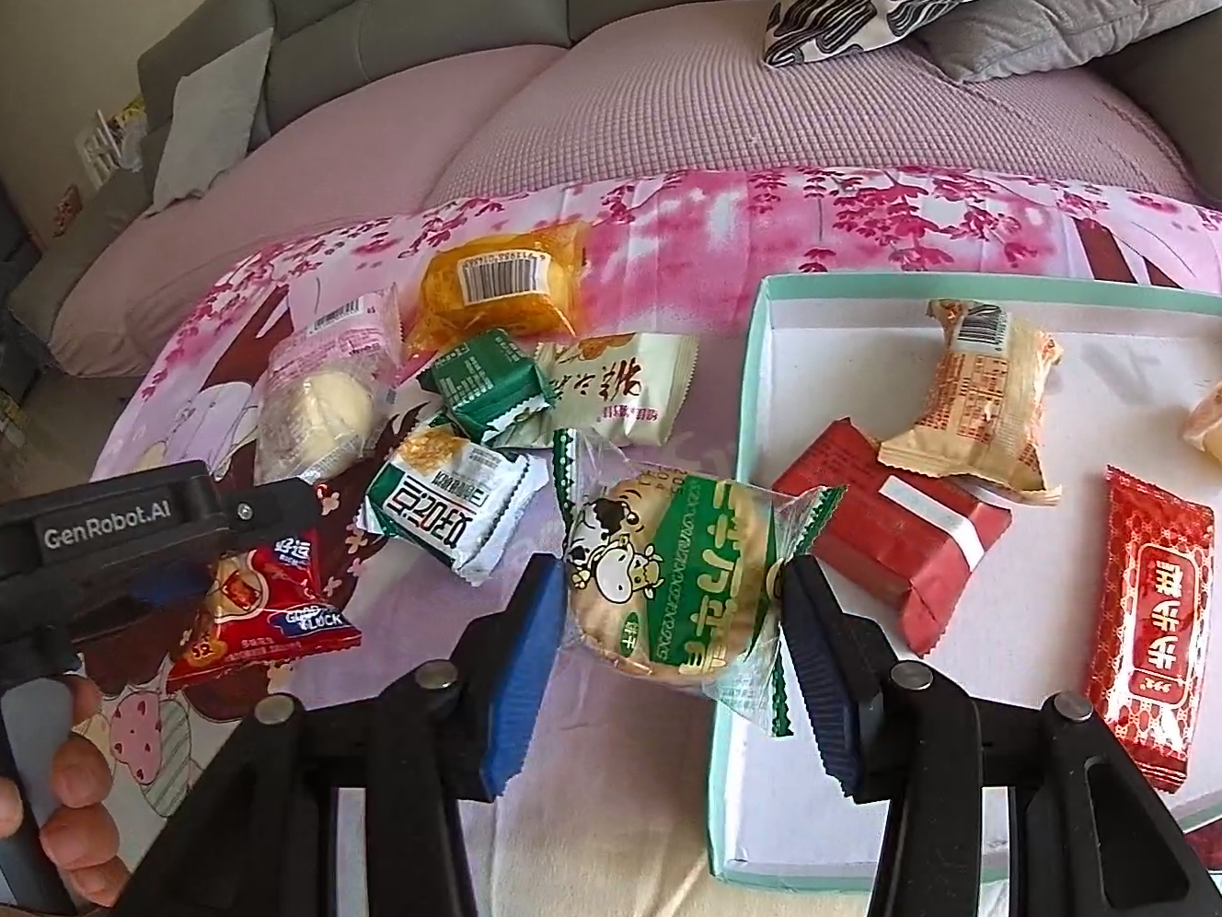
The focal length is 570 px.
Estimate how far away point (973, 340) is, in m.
0.19
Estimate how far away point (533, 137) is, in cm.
45.3
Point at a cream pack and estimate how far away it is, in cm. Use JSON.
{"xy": [611, 387], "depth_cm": 23.1}
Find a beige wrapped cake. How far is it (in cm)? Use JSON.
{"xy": [988, 405], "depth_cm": 16.5}
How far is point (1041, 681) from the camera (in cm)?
14.4
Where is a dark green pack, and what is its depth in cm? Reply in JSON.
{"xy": [482, 387], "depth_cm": 22.0}
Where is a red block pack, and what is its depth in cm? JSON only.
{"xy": [896, 543], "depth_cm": 16.2}
